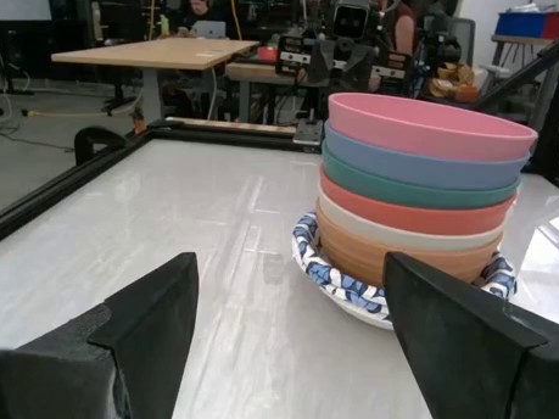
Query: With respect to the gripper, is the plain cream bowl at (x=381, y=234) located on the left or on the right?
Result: Right for the plain cream bowl at (x=381, y=234).
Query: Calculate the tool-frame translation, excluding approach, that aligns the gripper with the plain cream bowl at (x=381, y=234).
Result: Move 3.1 inches to the right and 2.4 inches down.
